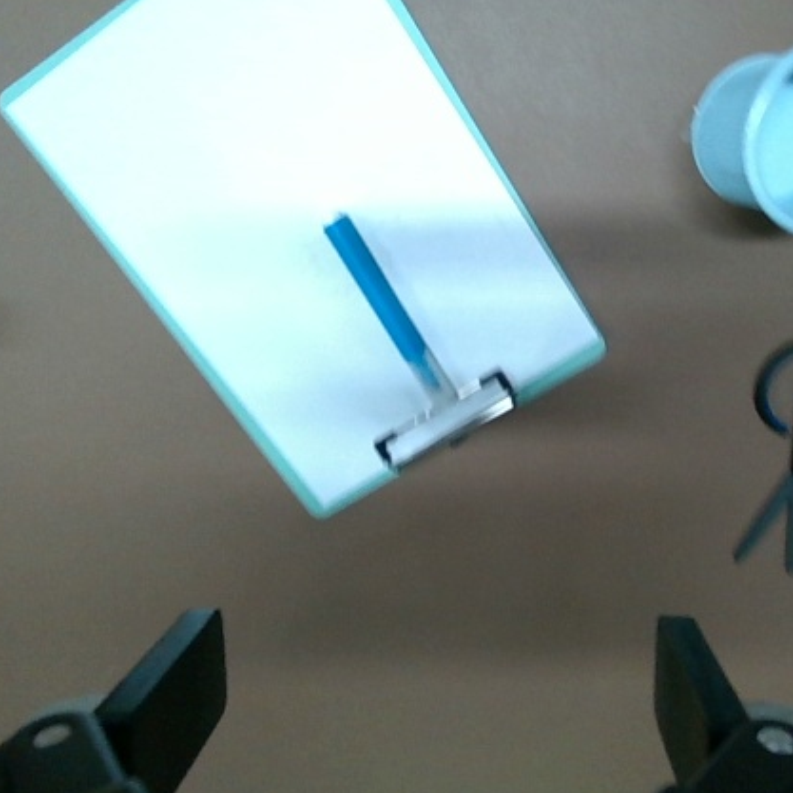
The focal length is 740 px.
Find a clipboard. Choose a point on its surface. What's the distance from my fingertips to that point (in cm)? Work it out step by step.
Where the fingertips would meet: pixel (446, 634), depth: about 16.4 cm
Clipboard: pixel (265, 96), depth: about 41.0 cm
Ahead = object depth - fingertip depth = 41.0 - 16.4 = 24.6 cm
Right of the fingertips: about -11.8 cm
Down from the fingertips: about -21.1 cm
Distance = sqrt(ahead^2 + right^2 + down^2) = sqrt(24.6^2 + (-11.8)^2 + (-21.1)^2) = 34.5 cm
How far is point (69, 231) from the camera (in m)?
0.433
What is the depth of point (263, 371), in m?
0.458
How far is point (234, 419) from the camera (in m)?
0.469
